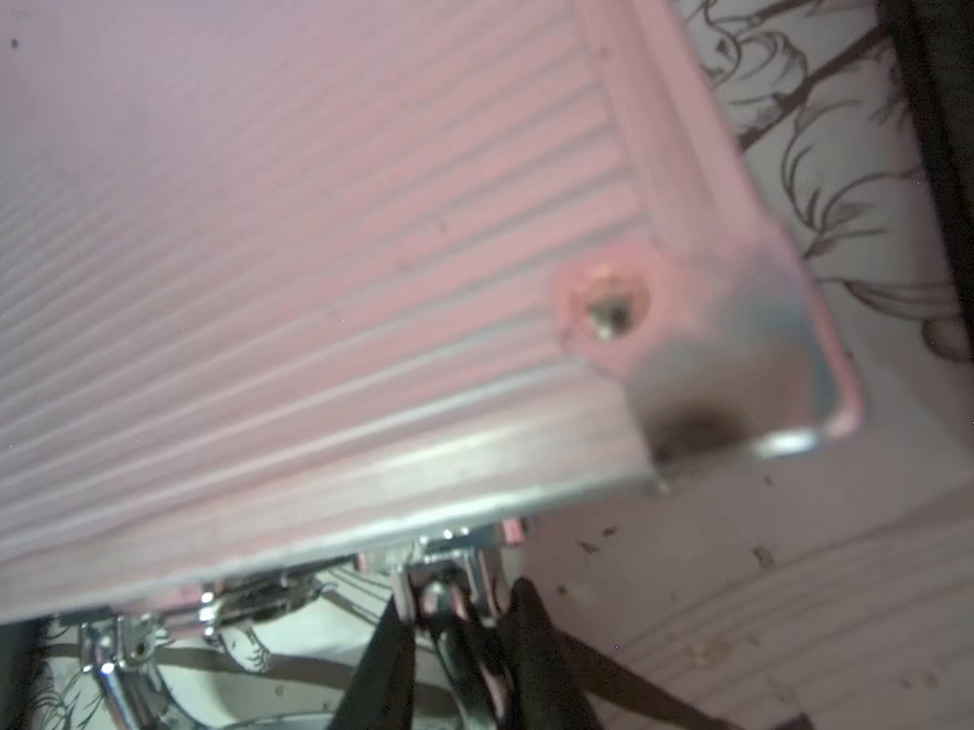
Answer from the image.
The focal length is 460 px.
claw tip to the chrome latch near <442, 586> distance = 0.6 inches
